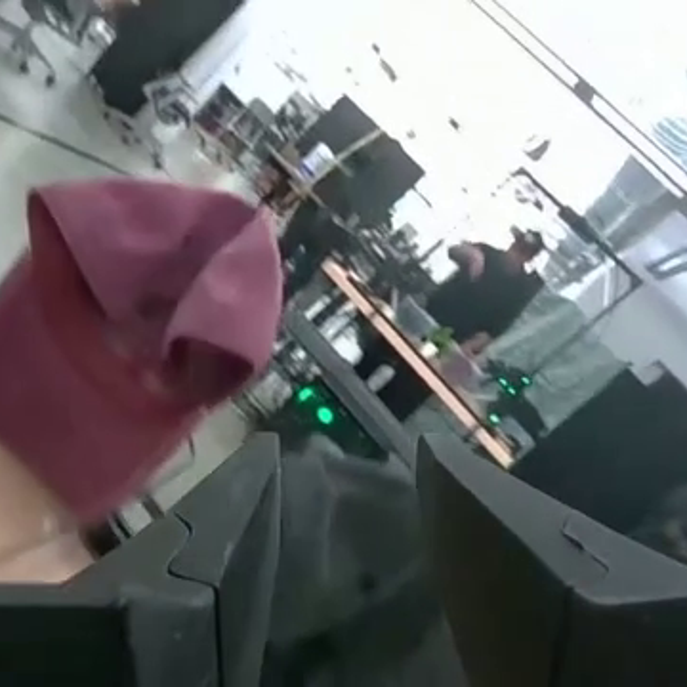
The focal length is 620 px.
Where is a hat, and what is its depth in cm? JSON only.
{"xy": [121, 336], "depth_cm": 41.4}
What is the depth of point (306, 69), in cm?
409.1
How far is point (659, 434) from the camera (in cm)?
370.1
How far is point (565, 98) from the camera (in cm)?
346.6
